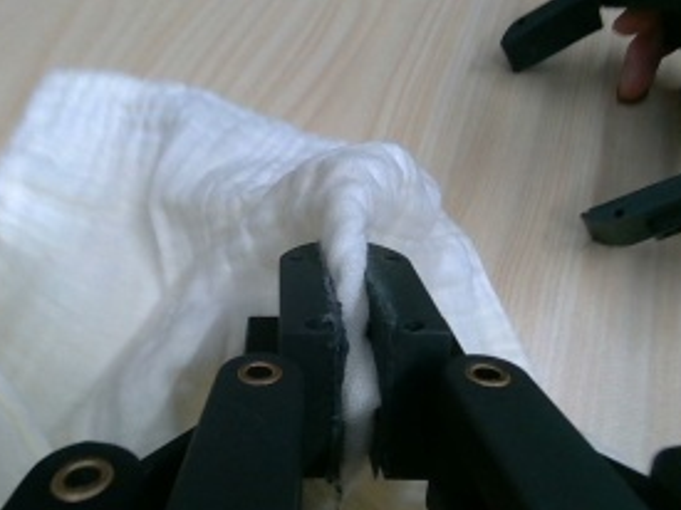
The z-distance from the camera to point (432, 367) is 81 millimeters.
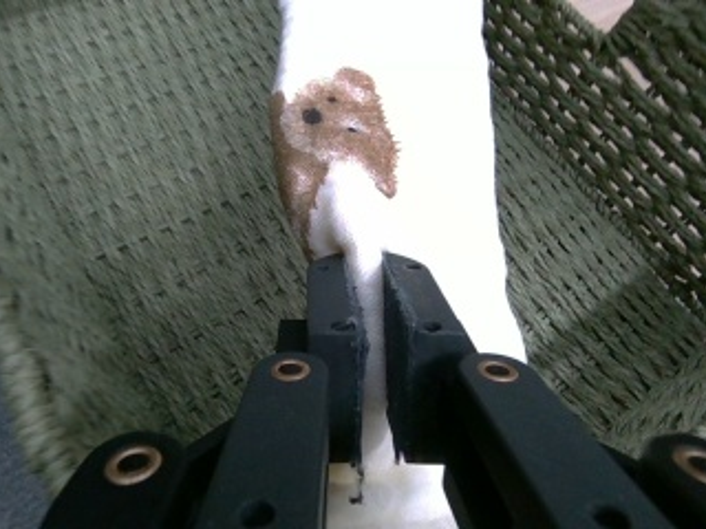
The z-distance from the camera to the white cloth located at (429, 166) is 115 millimeters.
